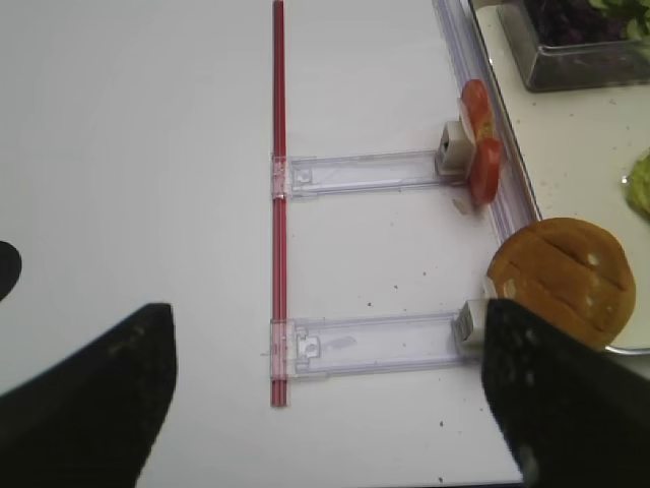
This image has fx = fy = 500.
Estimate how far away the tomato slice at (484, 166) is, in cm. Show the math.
Real span ≈ 4.7 cm
Opposite edges: (481, 205), (488, 137)
Span in pixels = √((488 − 481)² + (205 − 137)²) = 68 px
Depth = focal length × real span ÷ span in pixels = 500 × 4.7 ÷ 68 = 34.6 cm
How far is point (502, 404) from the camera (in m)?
0.110
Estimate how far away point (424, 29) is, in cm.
48.7
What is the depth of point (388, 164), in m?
0.404
